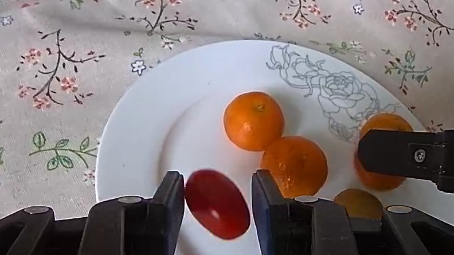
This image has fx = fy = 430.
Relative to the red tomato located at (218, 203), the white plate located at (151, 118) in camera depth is farther.
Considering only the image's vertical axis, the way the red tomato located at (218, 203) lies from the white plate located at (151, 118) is down.
